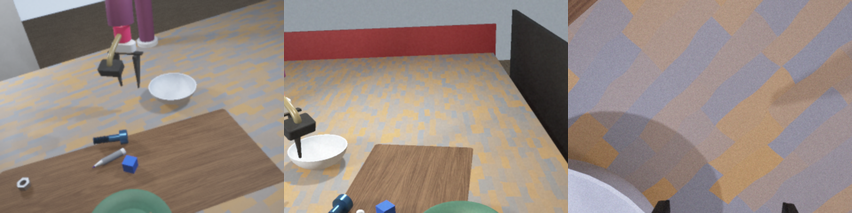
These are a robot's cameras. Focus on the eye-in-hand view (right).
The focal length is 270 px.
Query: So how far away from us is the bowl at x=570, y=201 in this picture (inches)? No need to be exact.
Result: 8 inches.
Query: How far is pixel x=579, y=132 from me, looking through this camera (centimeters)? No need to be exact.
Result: 20 centimeters.
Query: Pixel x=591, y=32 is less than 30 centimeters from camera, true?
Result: Yep.
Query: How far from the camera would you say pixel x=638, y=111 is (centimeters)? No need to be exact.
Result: 19 centimeters.
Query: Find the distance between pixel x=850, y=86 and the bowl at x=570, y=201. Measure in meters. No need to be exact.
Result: 0.22 meters.
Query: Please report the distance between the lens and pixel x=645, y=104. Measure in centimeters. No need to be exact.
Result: 18 centimeters.
